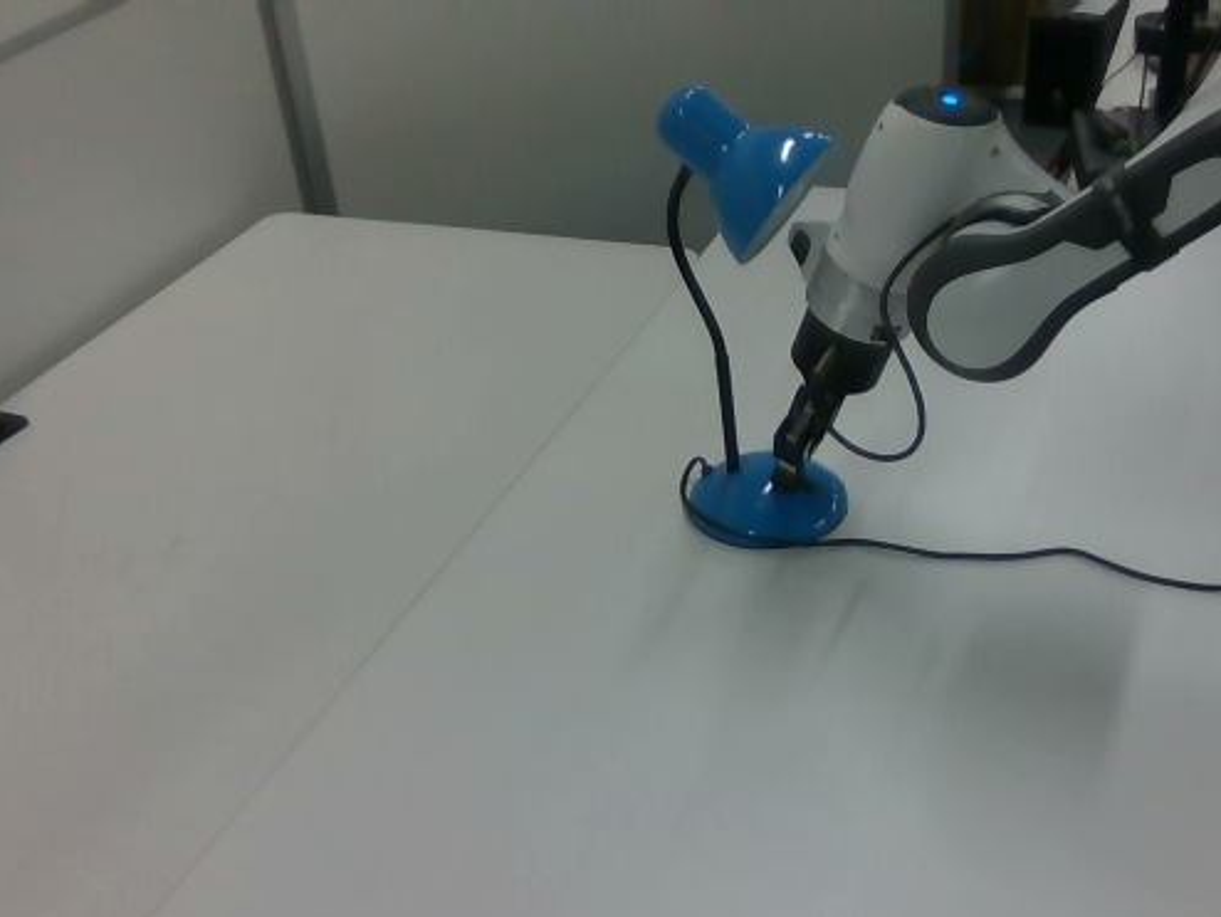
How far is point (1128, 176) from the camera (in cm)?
91.1
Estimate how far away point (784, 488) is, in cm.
125.6
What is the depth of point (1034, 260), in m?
0.948
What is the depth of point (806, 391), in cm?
116.5
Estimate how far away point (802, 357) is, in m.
1.157
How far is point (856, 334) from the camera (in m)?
1.112
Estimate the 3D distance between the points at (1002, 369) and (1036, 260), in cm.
7.7
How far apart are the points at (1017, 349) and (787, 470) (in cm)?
30.2
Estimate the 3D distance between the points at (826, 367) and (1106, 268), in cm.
25.8
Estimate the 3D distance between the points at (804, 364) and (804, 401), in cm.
3.0
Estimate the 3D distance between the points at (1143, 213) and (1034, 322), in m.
0.093
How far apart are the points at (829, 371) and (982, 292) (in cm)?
20.1
